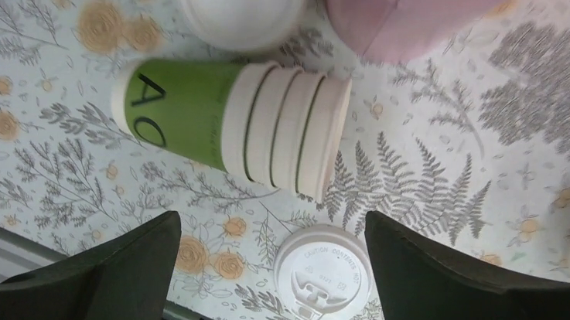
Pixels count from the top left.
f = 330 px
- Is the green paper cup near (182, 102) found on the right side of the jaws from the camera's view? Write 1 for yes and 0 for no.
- 0
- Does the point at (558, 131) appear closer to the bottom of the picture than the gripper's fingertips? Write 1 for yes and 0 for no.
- 0
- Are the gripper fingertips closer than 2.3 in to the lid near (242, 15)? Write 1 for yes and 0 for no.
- 0
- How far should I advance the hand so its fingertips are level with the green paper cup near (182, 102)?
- ~8.6 cm
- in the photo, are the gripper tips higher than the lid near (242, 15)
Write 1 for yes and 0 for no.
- 0
